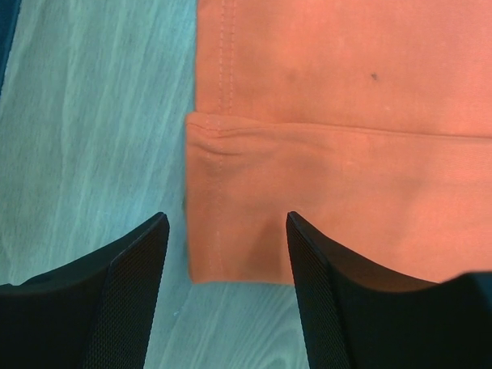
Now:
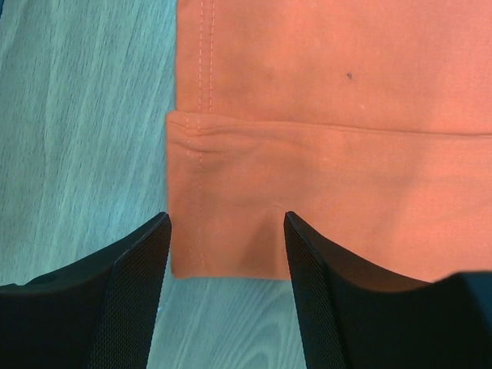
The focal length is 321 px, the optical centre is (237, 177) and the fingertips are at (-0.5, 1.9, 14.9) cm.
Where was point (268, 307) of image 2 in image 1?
[286, 312]
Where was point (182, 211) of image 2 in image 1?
[201, 214]
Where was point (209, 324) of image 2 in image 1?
[226, 329]
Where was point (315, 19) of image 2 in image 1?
[340, 18]
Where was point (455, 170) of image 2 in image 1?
[483, 174]
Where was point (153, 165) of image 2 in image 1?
[171, 167]
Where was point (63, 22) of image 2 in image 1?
[81, 21]
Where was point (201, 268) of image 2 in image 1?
[219, 272]
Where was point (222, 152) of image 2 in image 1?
[243, 155]
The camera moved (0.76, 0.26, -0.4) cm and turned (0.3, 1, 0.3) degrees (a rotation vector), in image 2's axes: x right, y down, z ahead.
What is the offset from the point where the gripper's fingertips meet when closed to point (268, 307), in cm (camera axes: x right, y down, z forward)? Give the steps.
In image 1: (286, 312)
Lens distortion: small, but the parallax is too slight for a reliable depth
Depth ≈ 18.5 cm
Right of the camera = (x − centre x) × depth ÷ focal length = (268 − 237) × 18.5 ÷ 321 = 1.8 cm
Down from the camera = (y − centre y) × depth ÷ focal length = (307 − 177) × 18.5 ÷ 321 = 7.5 cm
From the fingertips = (right, down, depth) − fingertips = (1.8, 7.5, 18.5) − (-0.5, 1.9, 14.9) = (2.3, 5.6, 3.6) cm
Between the fingers? no
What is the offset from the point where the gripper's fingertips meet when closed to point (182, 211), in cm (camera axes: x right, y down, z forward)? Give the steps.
In image 1: (201, 214)
Lens distortion: small
With the camera's turn undone = (201, 214) rotated by (-0.3, -1, -0.3) degrees = (195, 216)
Shift in x = 195 − 182 = 13 px
Pixels from centre = 195 − 237 = -42 px
Depth = (focal length × move right − pixels from centre × move ahead) ÷ shift = (321 × 0.76 − (-42) × (-0.4)) ÷ 13 = (243.96 − 16.8) ÷ 13 = 227.16 ÷ 13 = 17.5 cm
Right of the camera = (x − centre x) × depth ÷ focal length = (182 − 237) × 17.5 ÷ 321 = -3.0 cm
Down from the camera = (y − centre y) × depth ÷ focal length = (211 − 177) × 17.5 ÷ 321 = 1.9 cm
From the fingertips = (right, down, depth) − fingertips = (-3.0, 1.9, 17.5) − (-0.5, 1.9, 14.9) = (-2.5, 0.0, 2.6) cm
Between the fingers? no
